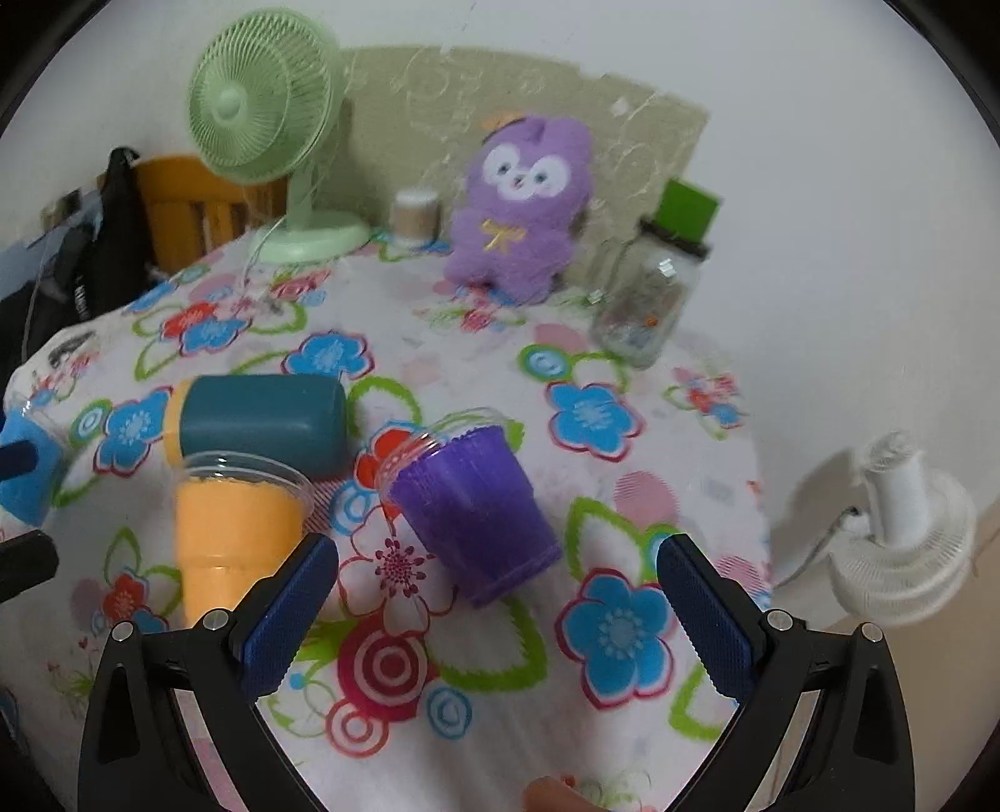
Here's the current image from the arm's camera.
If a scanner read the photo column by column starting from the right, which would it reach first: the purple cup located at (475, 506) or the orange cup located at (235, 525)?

the purple cup

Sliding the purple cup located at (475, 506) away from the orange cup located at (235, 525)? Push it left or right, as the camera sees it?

right

